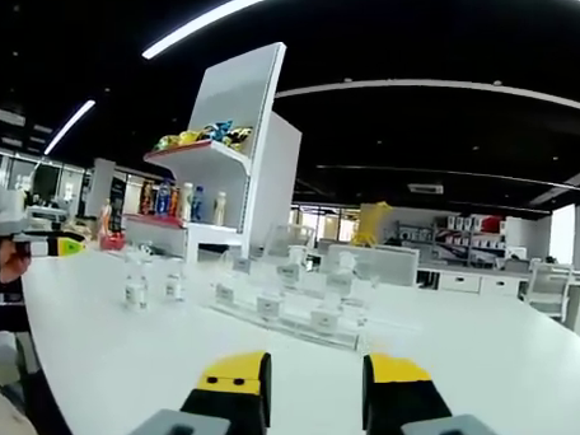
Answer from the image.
**How far does the camera sit from the surface at 436,214? Round it. Tell me briefly.**
The camera is 516 cm from the surface at 436,214.

**Give the depth of the table near 513,365 relative to the camera. Round it. Tell me briefly.**
It's 27 cm away.

**Camera-to-rack near 290,302 range? Round it. Tell me briefly.**
About 48 cm.

**From where this photo was taken, how far away is the surface at 410,318? Round it. Tell me briefly.**
59 cm or so.

**The surface at 321,290 is how far from the camera? Round it. Tell me briefly.**
About 48 cm from the camera.

**Say whether the surface at 410,228 sits closer to the lens than the surface at 482,414 does. Answer yes or no.**
no

**I need the actual distance from the rack near 290,302 to the surface at 214,263, not the on-screen one. Round it. Tell me briefly.**
It's about 78 cm.

**Work out how far the surface at 214,263 is from the camera's viewpoint. Round it. Tell me briefly.**
The surface at 214,263 sits about 118 cm away.

